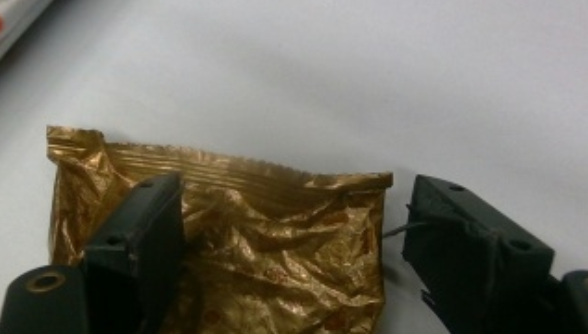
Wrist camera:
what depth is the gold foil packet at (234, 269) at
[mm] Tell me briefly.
The z-distance from the camera to the gold foil packet at (234, 269) is 80 mm.
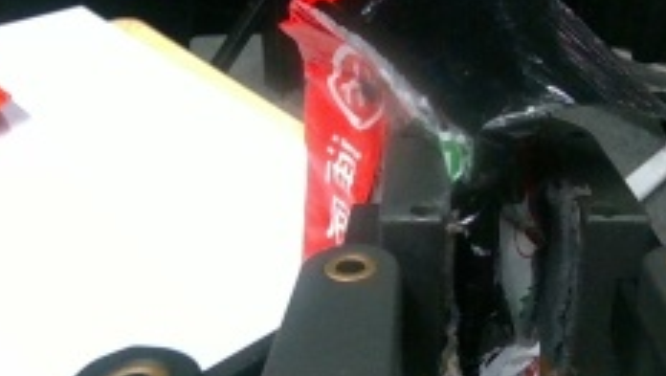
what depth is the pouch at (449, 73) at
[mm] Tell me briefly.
The z-distance from the camera to the pouch at (449, 73) is 89 mm.
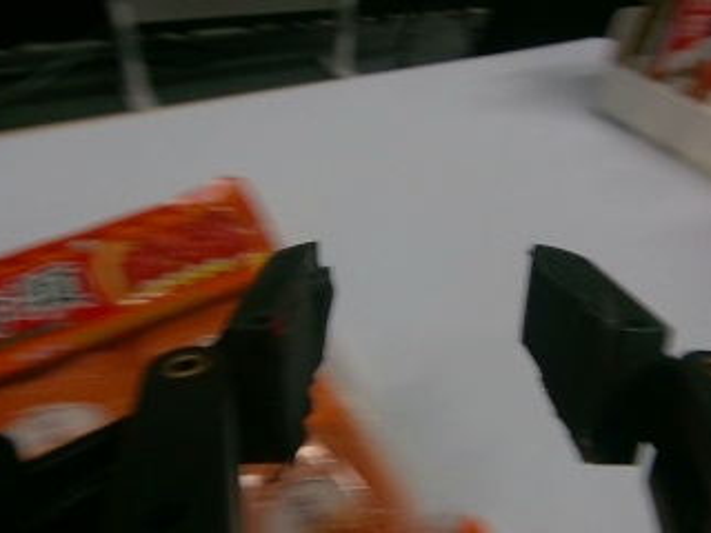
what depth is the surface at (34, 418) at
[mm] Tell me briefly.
The z-distance from the camera to the surface at (34, 418) is 196 mm.
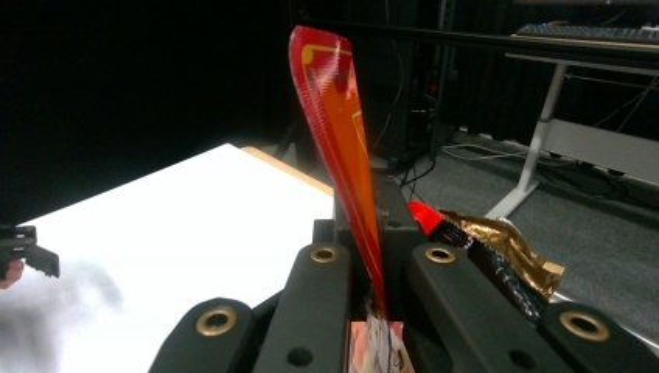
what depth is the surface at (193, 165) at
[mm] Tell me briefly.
The z-distance from the camera to the surface at (193, 165) is 722 mm.
